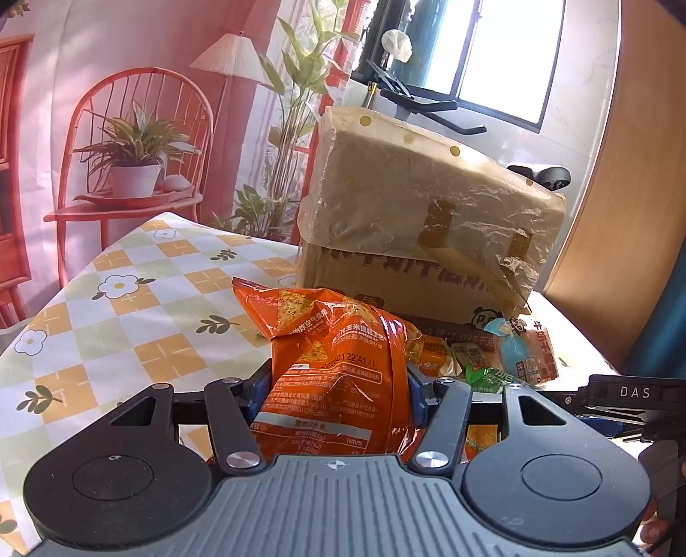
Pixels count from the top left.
distance from camera to point [245, 184], in mm?
Approx. 917mm.

In this photo, does point [476, 181] lie less than 470mm from the point the shot was taken from?
Yes.

Tell me which of point [573, 396] and point [385, 224] sits nearer to the lens.
Point [573, 396].

I want the one farther from the camera, point [65, 355] or point [88, 418].
Point [65, 355].

What's the distance to point [457, 330] from the camera position, in mm?
Approx. 371mm.

How much is the distance from point [88, 418] to point [457, 330], in mm?
Approx. 392mm.

Checking: how far is point [385, 224] from point [573, 396], in mm?
Approx. 223mm.

